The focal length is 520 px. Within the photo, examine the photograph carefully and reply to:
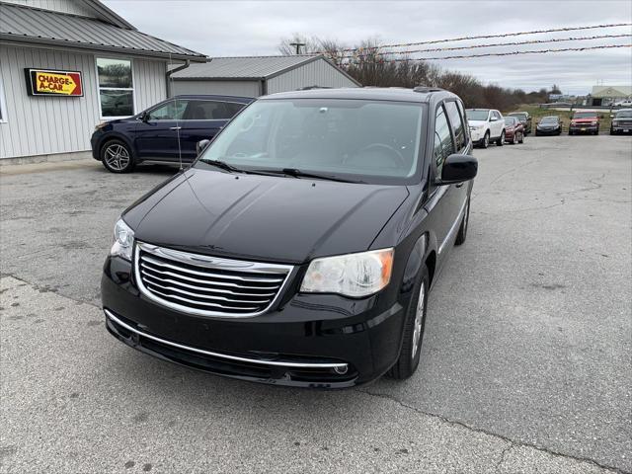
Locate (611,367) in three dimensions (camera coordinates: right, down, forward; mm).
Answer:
(1920, 849, 3391)

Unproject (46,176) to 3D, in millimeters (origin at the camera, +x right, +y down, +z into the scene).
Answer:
(-5638, -1272, 10945)

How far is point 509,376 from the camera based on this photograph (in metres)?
3.26

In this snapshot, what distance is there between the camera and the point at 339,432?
2717 mm

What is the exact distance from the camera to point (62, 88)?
12.9 metres

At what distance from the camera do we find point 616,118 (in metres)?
34.6

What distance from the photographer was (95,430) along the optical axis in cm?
269

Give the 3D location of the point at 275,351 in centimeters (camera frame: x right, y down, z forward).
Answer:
(-20, 55, 250)

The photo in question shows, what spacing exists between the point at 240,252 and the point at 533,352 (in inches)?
88.7

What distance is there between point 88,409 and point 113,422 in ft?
0.69

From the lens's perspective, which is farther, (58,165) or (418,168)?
(58,165)

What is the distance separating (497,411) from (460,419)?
0.23 metres

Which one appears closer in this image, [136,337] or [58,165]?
[136,337]

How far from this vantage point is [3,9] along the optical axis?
12305 mm

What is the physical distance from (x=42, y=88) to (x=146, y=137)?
11.5 feet

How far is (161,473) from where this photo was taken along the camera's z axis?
7.86 feet

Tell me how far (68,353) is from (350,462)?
6.81ft

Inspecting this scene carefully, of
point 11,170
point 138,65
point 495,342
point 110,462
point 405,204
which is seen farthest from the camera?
point 138,65

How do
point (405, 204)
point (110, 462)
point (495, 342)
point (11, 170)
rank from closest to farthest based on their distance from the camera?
point (110, 462)
point (405, 204)
point (495, 342)
point (11, 170)

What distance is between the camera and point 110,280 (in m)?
2.93

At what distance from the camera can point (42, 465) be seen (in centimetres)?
243

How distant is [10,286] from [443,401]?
3815 millimetres

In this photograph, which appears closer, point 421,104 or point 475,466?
point 475,466
